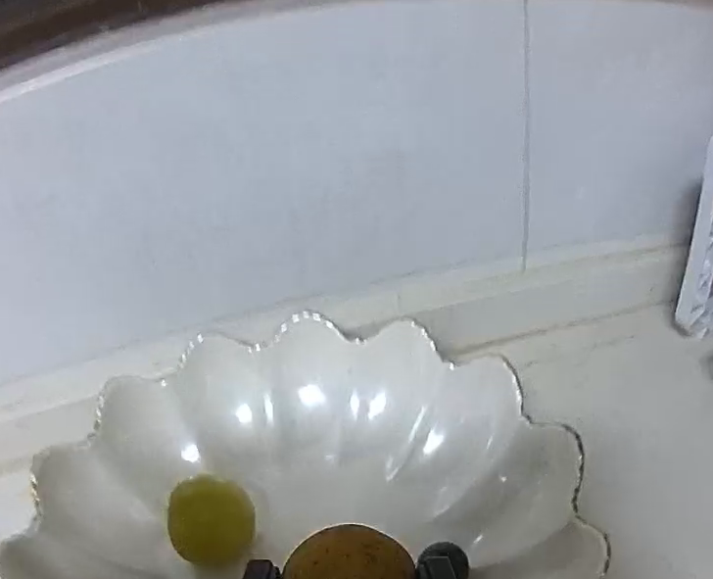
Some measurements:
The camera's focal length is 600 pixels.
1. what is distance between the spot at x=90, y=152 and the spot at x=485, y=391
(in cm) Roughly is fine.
26
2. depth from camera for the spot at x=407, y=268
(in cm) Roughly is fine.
41
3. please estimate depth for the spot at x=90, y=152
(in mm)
313
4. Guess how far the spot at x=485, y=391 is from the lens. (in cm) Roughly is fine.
31
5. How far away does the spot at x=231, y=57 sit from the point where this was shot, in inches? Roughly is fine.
12
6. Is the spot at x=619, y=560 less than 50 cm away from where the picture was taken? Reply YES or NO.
YES
